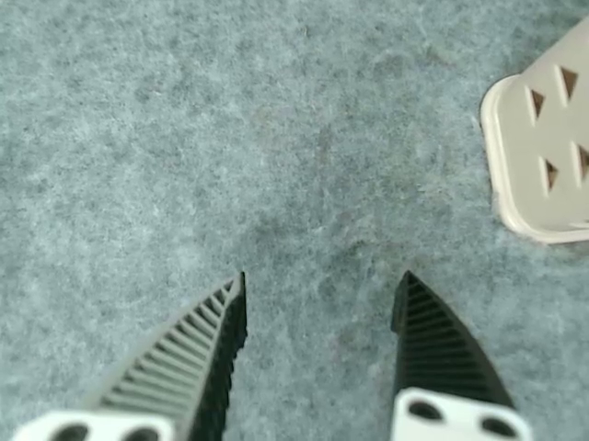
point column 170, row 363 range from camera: 9.3 centimetres
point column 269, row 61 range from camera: 16.5 centimetres
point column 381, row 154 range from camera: 16.2 centimetres
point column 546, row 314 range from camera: 15.7 centimetres
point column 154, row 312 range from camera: 15.7 centimetres
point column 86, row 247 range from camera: 15.9 centimetres
